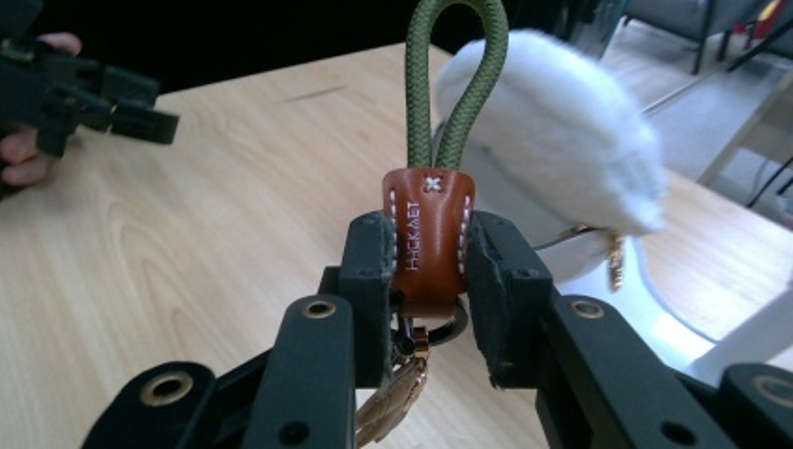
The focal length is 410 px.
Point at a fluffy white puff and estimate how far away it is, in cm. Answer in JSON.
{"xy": [563, 128], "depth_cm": 16.2}
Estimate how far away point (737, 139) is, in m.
1.212
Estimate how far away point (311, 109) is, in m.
0.437
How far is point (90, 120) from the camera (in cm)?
25.2
